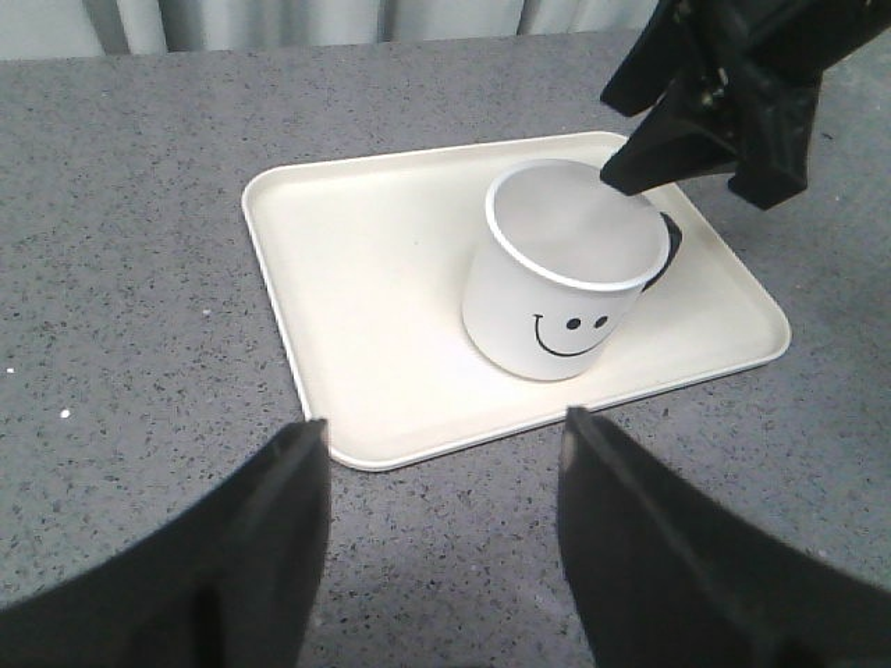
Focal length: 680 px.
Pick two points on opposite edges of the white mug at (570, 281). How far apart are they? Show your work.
True span ≈ 7.9 cm
Edge pixels: (487, 225), (621, 315)
Span in pixels = √((621 - 487)² + (315 - 225)²) = 161 px
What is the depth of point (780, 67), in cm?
25.1
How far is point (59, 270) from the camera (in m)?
0.37
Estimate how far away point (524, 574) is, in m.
0.31
